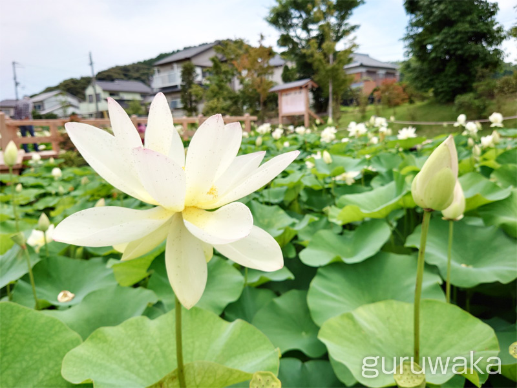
### For the log: distance between the green stem at (419, 286) and the point at (405, 265)? Use a full sentence.
The actual distance between the green stem at (419, 286) and the point at (405, 265) is close to 38.2 cm.

### For the log: distance between the large green lotus leaf at (360, 288) and the point at (298, 325)? Use a full sentence.
The actual distance between the large green lotus leaf at (360, 288) and the point at (298, 325) is close to 16.1 cm.

### For the log: distance between the point at (302, 274) and the point at (282, 315)? Use a full sentence.
The actual distance between the point at (302, 274) and the point at (282, 315) is close to 22.3 cm.

### For the large green lotus leaf at (360, 288) and the green stem at (419, 286), whose distance to the camera is larger? Use a full sentence.
Of the pair the large green lotus leaf at (360, 288) and the green stem at (419, 286), the one farther out is the large green lotus leaf.

### which one closer to camera, the point at (405, 265) or the point at (302, 274)? Use a full sentence.
Comparing how far the point at (405, 265) and the point at (302, 274) are from the camera, the nearer is the point at (405, 265).

### Report the depth value at the point at (282, 315). Use a full sentence.
The point at (282, 315) lies at roughly 87.1 cm from the camera.

### The point at (298, 325) — depth? Use a full sentence.
Along the camera's viewing axis, the point at (298, 325) is 86.0 cm out.

